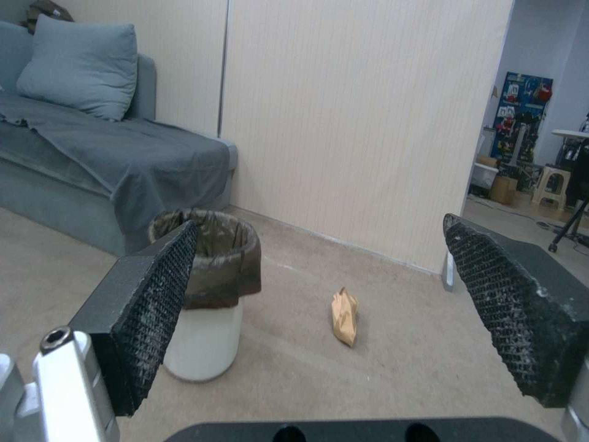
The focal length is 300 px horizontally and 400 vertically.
Question: Is the bin at <212, 288> in front of point <225, 110>, as seen from the camera? Reply YES or NO.
Answer: YES.

Question: Along the viewing direction, how far away is point <415, 172> in m? Roughly is fine.
Answer: 1.4

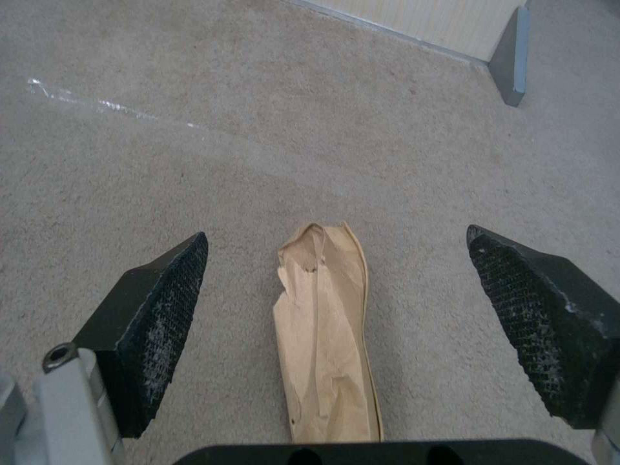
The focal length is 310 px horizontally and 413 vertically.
Question: Is point <63, 231> in front of point <163, 104>, as seen from the camera? Reply YES or NO.
Answer: YES.

Question: Along the viewing direction, how far away is point <281, 210> in m? Roughly is fine.
Answer: 0.3

